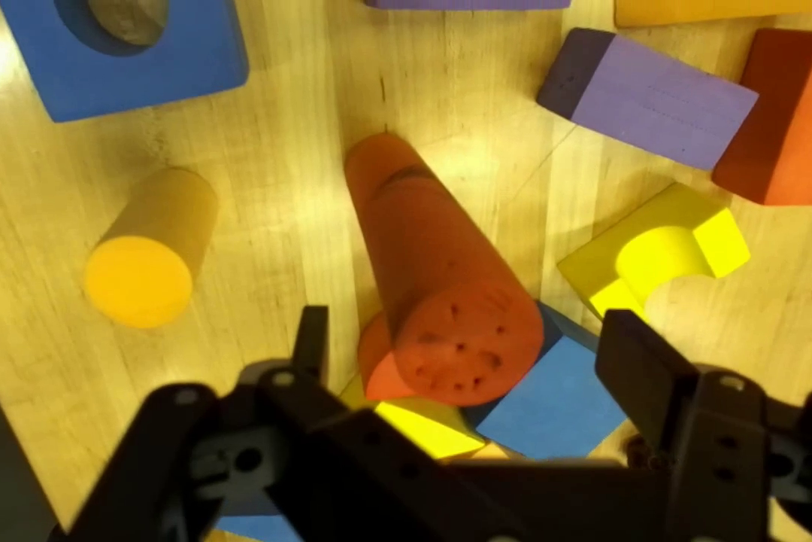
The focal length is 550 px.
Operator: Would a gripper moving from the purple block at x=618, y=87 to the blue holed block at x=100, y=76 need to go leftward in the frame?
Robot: yes
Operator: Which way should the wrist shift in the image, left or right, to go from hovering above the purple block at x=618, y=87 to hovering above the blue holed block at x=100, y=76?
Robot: left
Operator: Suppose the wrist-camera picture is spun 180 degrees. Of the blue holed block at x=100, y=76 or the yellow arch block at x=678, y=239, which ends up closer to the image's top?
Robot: the yellow arch block
